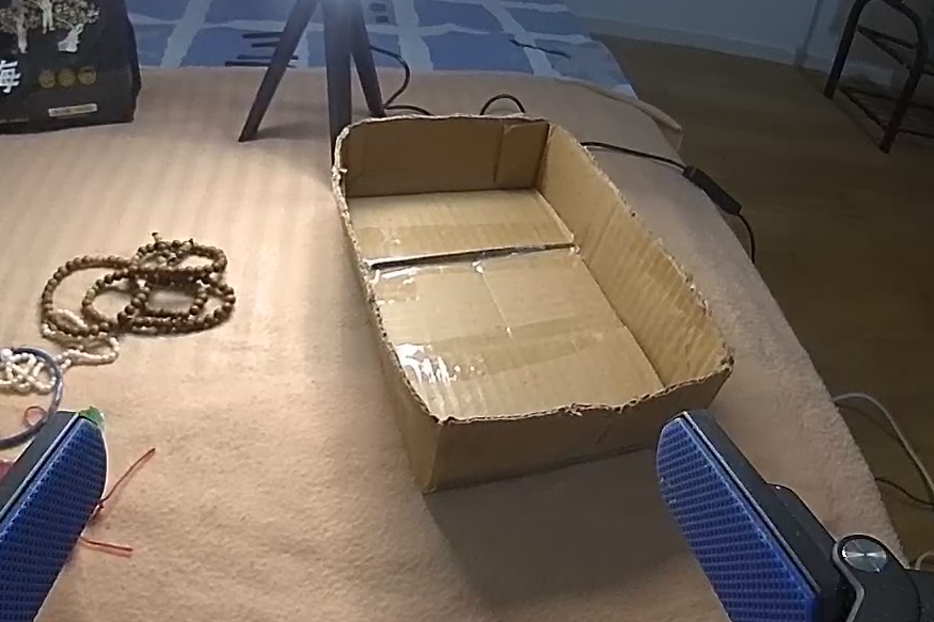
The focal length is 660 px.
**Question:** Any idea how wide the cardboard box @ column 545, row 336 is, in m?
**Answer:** about 0.177 m

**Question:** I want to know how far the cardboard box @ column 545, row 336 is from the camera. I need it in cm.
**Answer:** about 38.0 cm

